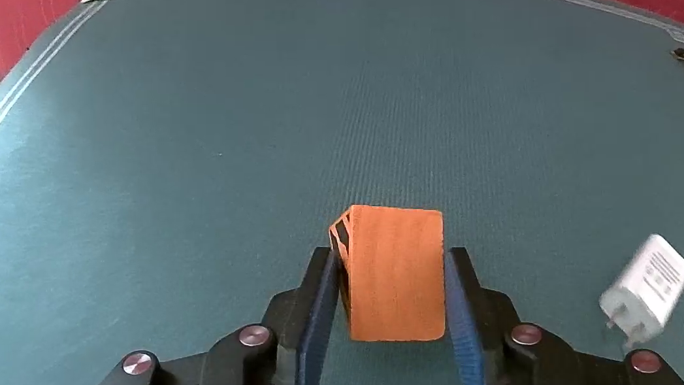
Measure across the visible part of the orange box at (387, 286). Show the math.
Real span ≈ 4.0 cm
Edge pixels: (386, 207), (389, 342)
Apparent span = √((389 - 386)² + (342 - 207)²) = 135 px
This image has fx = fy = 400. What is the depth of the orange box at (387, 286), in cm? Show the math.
Depth = focal length · real span / apparent span = 400 · 4.0 / 135 = 11.9 cm
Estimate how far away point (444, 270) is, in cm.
11.7
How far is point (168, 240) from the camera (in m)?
0.15
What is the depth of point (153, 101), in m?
0.21
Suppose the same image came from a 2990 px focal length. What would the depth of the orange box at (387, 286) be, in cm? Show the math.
Depth = focal length · real span / apparent span = 2990 · 4.0 / 135 = 88.6 cm
